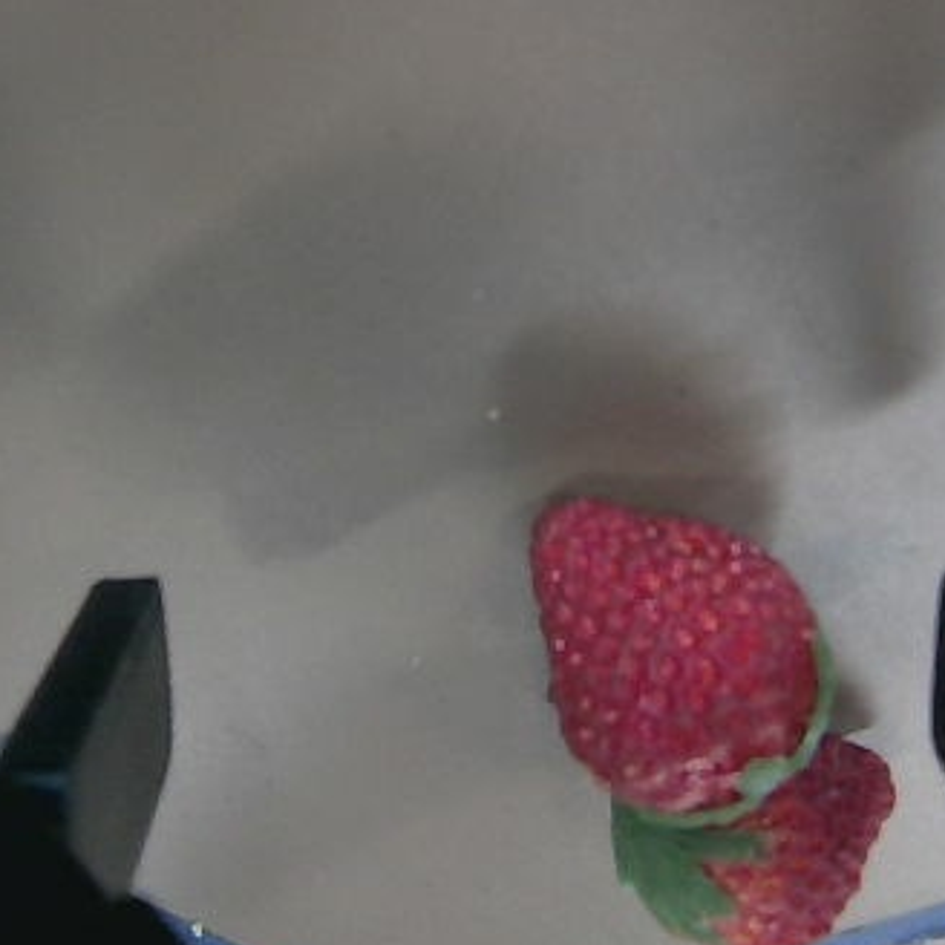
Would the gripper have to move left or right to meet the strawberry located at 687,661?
right
